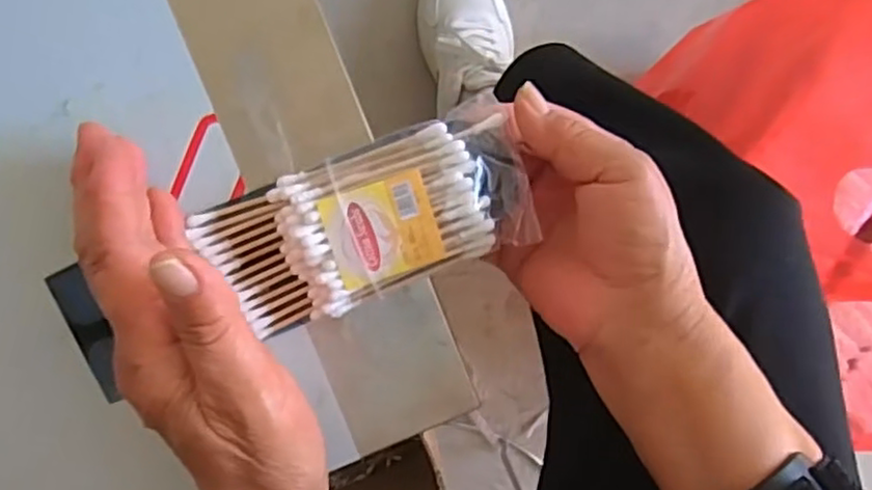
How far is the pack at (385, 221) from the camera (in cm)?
28.8
